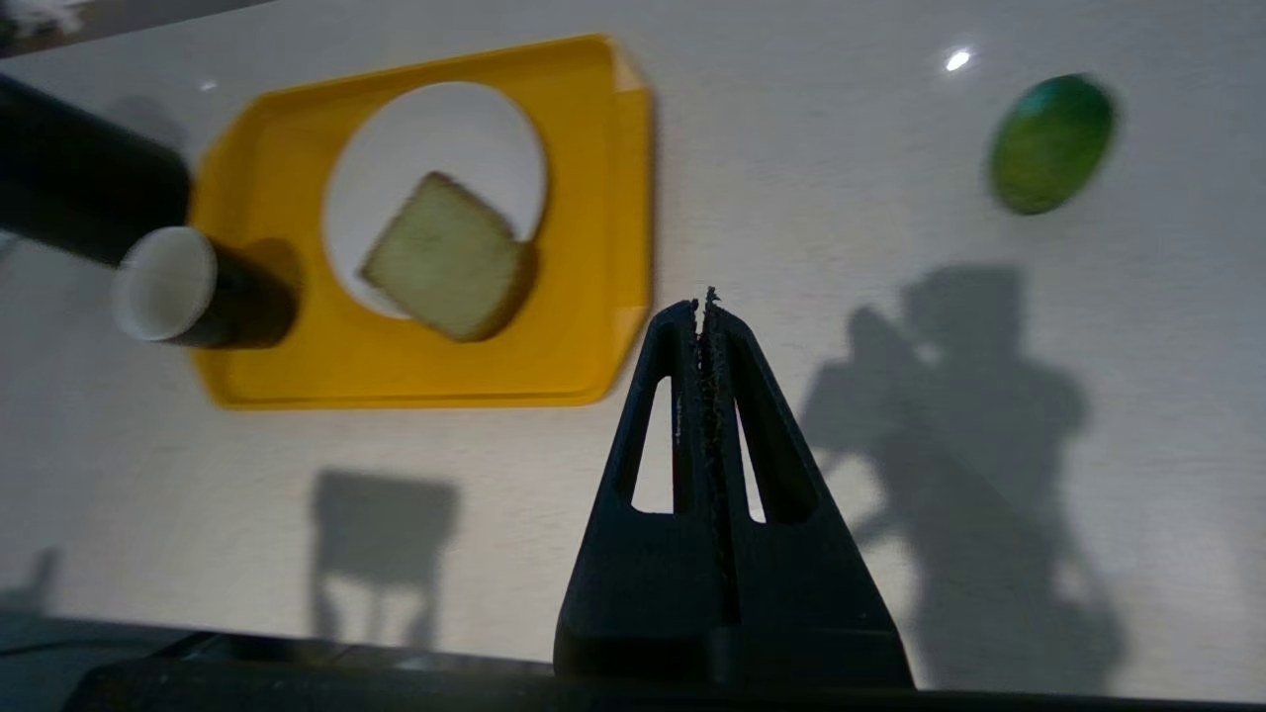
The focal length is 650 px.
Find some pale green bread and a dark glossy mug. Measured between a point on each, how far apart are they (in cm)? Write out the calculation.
Pale green bread: pixel (450, 265), depth ≈ 48.5 cm
Dark glossy mug: pixel (222, 319), depth ≈ 48.9 cm
Difference across the image ≈ 18.1 cm
Depth difference = 48.9 - 48.5 = 0.4 cm
Total distance = √(difference across the image² + depth difference²) = √(18.1² + 0.4²) = 18.1 cm
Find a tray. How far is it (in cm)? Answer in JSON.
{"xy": [358, 359], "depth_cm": 53.7}
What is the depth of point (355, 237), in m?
0.54
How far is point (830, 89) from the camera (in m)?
0.47
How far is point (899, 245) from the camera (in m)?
0.44
